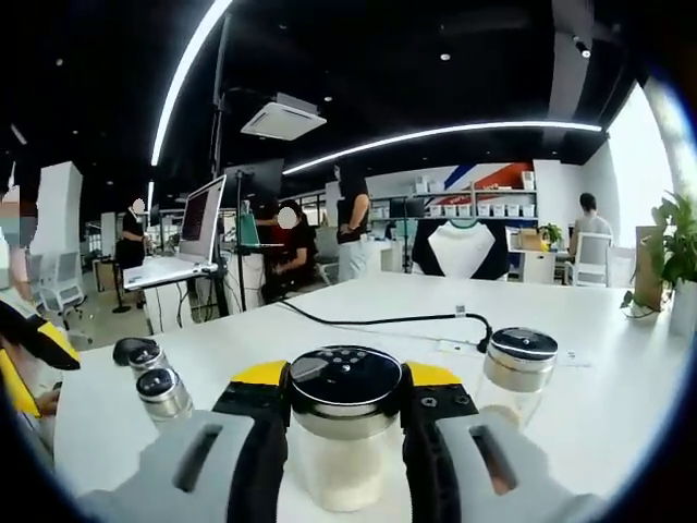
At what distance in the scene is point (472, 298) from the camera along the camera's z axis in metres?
0.600

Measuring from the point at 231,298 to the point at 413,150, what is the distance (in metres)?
4.799

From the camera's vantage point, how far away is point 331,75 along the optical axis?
219.7cm

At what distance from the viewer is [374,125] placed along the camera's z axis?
3562 millimetres

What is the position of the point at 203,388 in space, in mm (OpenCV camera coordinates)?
(-189, 170, 228)

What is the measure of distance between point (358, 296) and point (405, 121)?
3.807 m

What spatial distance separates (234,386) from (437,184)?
18.118 feet

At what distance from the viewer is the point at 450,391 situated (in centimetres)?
7.0

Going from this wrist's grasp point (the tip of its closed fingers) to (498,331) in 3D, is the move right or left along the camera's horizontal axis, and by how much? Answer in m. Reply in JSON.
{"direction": "right", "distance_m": 0.098}

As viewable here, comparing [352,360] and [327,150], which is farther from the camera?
[327,150]

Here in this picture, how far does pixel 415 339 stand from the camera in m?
0.385

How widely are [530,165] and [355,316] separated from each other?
5.249 meters

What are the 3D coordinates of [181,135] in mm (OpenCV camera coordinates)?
(-557, -426, 545)

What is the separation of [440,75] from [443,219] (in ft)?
8.065

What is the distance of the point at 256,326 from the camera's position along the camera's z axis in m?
0.459

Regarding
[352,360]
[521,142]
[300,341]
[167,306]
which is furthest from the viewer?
[521,142]

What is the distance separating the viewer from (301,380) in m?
0.089

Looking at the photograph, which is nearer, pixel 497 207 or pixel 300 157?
pixel 497 207

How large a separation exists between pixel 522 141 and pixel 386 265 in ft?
13.065

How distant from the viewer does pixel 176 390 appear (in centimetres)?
11.6

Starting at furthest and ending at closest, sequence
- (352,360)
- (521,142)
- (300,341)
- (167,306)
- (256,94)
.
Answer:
(521,142) → (256,94) → (167,306) → (300,341) → (352,360)

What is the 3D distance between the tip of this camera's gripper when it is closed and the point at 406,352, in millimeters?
249

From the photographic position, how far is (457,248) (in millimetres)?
965

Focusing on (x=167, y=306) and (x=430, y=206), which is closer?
(x=167, y=306)

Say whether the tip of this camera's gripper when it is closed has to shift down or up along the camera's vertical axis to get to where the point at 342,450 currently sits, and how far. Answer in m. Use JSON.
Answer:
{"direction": "down", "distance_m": 0.118}

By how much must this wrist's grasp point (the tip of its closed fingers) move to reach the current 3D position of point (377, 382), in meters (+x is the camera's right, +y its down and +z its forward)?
(0.003, -0.003, -0.039)

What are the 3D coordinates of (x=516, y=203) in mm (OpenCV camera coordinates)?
(3469, -1168, 3593)
